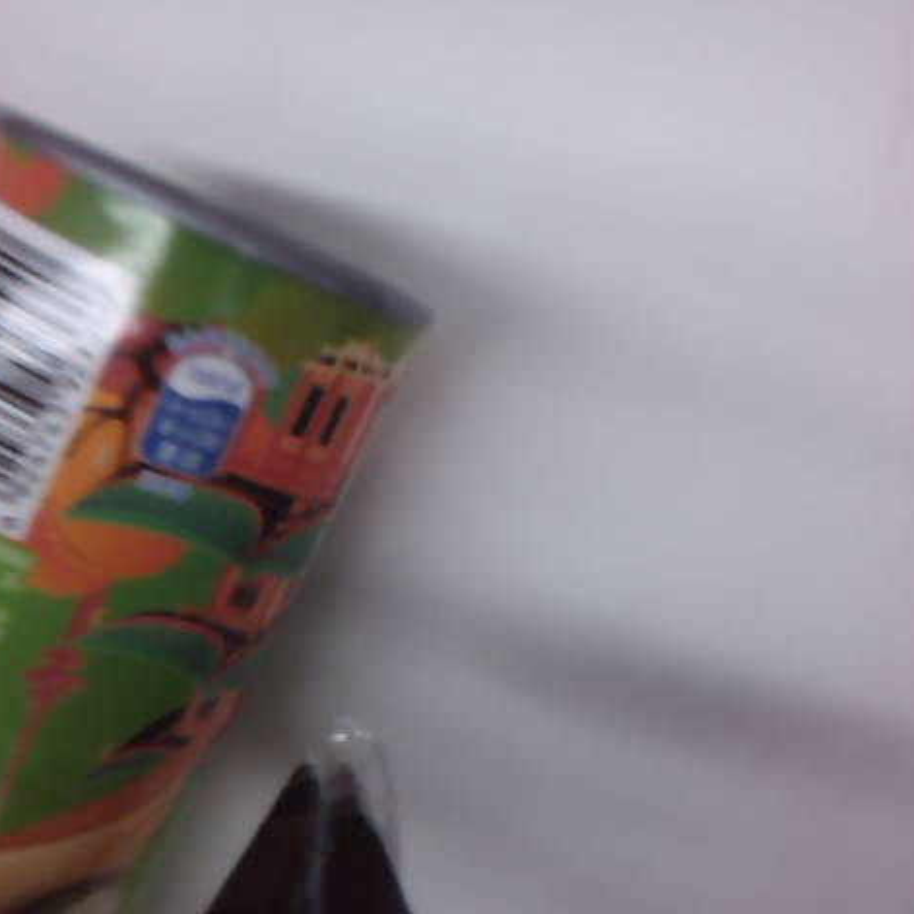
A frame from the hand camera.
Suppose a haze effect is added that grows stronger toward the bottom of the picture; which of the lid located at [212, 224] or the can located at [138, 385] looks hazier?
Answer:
The can
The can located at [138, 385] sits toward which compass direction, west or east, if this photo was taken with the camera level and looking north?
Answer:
West
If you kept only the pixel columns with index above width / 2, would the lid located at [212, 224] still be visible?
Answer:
No
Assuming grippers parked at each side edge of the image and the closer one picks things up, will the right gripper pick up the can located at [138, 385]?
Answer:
No
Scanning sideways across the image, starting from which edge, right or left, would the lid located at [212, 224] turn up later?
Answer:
Right
